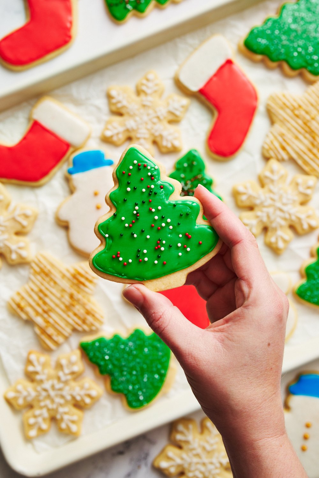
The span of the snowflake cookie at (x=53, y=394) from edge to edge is 7.4cm.
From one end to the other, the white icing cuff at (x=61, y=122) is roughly 5.0cm.
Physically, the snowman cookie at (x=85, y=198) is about 8.2cm in length.
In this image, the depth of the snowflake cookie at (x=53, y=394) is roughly 44.9cm.
